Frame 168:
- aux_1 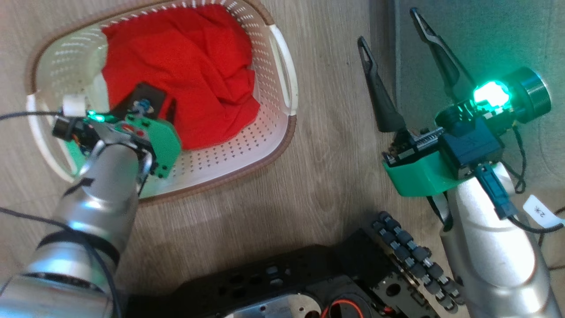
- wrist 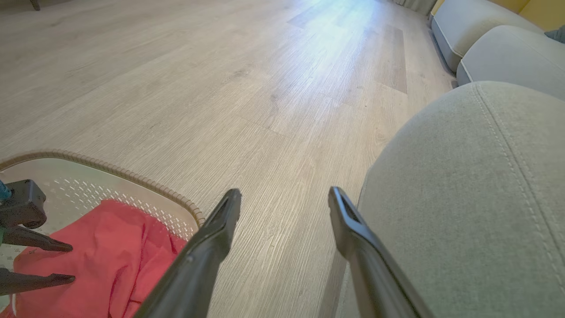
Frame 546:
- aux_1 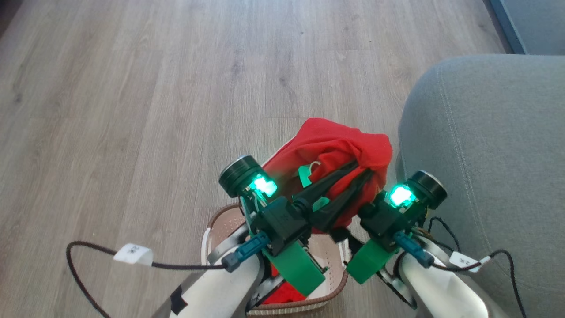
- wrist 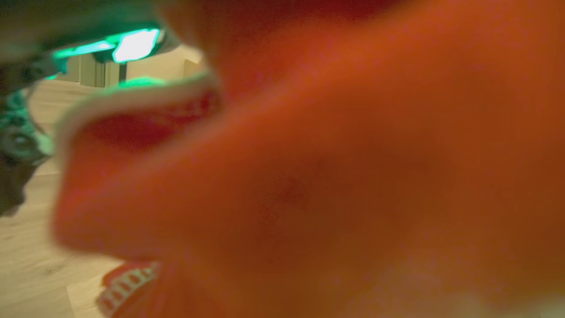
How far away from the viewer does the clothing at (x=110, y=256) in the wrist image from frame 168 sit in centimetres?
27.7

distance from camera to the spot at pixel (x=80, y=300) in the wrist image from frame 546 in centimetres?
48.4

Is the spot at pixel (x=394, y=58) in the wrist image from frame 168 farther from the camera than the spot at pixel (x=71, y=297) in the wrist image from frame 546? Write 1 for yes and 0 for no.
1

